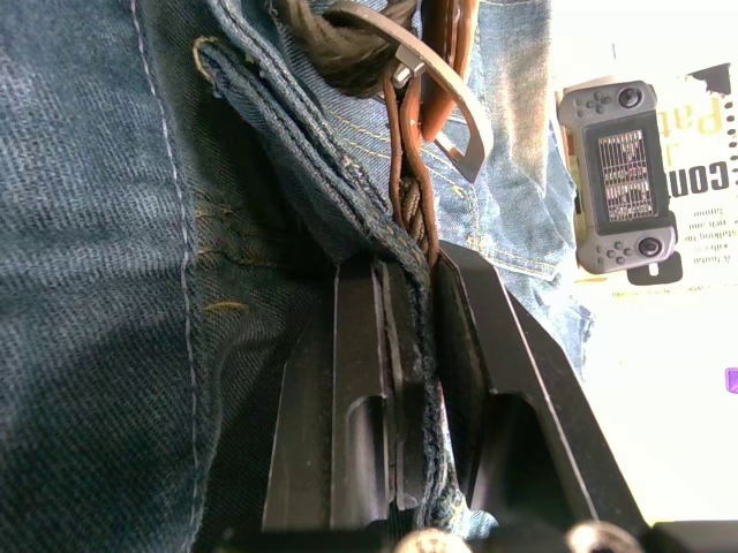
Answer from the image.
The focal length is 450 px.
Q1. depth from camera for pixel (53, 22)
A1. 7.5 cm

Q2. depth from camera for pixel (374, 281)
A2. 7.6 cm

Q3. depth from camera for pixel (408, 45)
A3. 7.6 cm

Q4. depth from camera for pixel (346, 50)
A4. 8.5 cm

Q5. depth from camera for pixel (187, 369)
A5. 7.9 cm

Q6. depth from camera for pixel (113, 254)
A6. 7.4 cm

